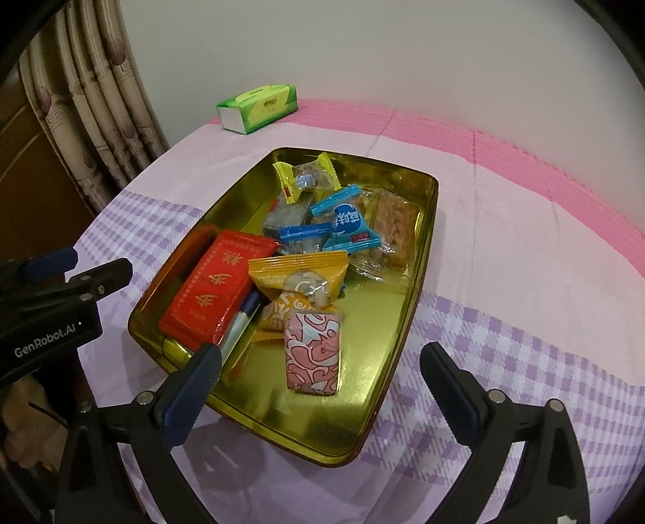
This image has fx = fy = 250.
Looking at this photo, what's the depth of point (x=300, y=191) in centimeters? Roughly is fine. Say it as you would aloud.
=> twenty-two centimetres
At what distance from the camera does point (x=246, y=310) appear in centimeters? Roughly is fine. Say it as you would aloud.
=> eighteen centimetres
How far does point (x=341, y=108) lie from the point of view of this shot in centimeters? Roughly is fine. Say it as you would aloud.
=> forty-three centimetres
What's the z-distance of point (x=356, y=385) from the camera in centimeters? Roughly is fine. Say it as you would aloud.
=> sixteen centimetres
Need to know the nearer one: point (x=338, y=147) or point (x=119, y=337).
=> point (x=119, y=337)
